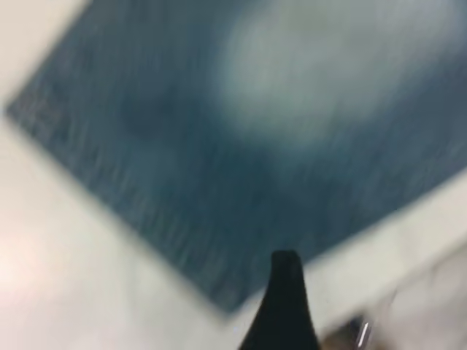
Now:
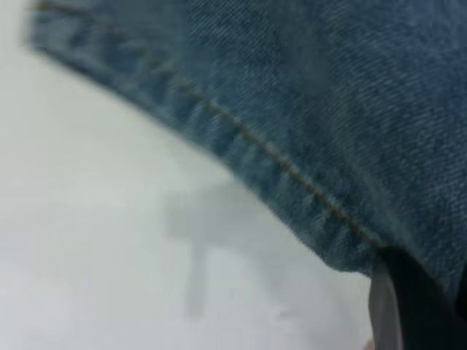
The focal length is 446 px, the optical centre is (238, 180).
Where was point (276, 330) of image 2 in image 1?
out of view
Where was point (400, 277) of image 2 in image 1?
on the gripper
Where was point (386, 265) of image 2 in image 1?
on the gripper
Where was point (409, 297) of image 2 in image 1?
on the gripper
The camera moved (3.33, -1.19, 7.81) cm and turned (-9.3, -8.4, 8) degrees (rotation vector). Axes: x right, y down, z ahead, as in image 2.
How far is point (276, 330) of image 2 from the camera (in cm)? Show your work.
Same point in image 1: out of view, so can't triangulate
Depth ≈ 22.5 cm
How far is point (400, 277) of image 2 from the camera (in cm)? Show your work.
Same point in image 1: it moves with the camera, so can't triangulate
Depth ≈ 10.8 cm
